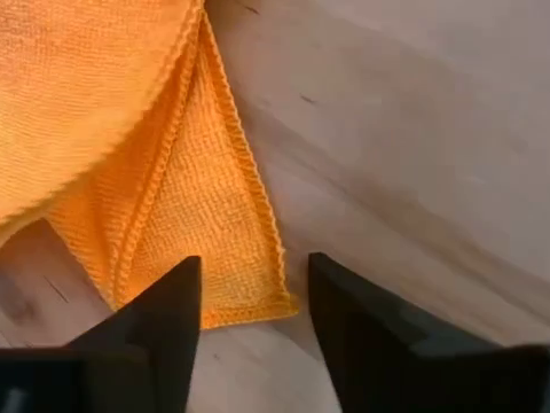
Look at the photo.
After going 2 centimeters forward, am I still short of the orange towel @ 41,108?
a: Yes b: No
a
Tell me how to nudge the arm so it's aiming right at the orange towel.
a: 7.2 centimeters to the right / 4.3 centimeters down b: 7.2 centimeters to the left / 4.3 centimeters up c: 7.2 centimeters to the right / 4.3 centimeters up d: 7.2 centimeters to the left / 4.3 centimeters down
b
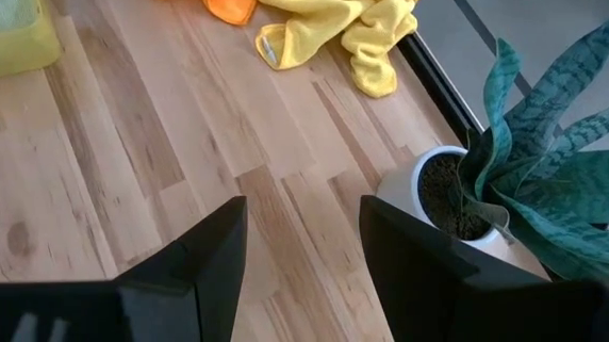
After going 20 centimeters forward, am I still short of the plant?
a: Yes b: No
b
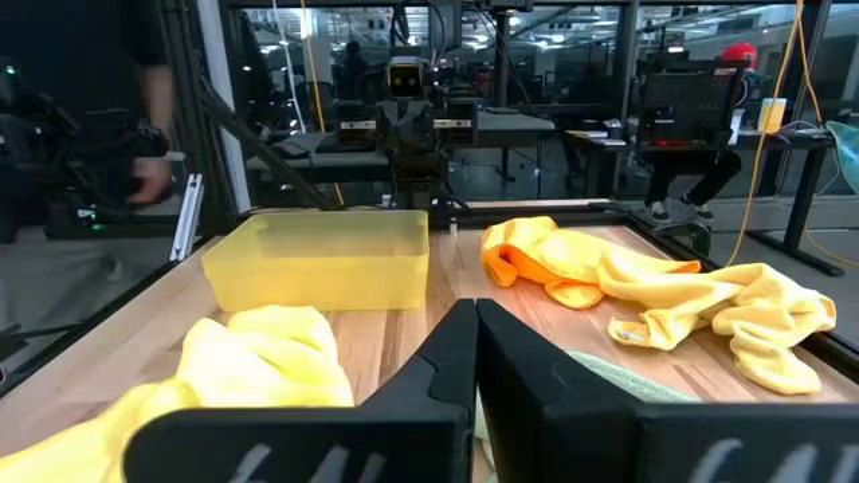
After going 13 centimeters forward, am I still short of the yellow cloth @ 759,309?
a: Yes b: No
a
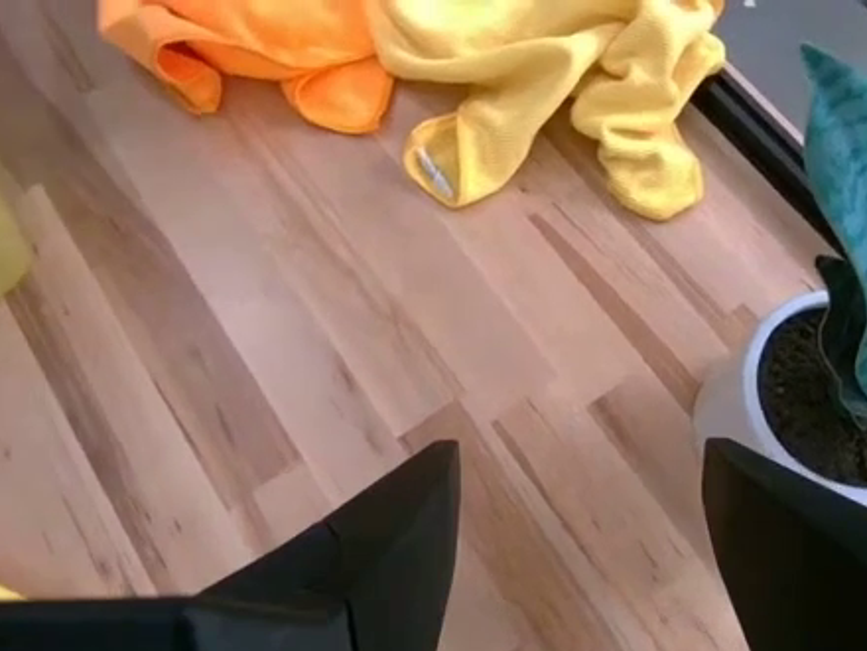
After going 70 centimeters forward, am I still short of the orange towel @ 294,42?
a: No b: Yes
a
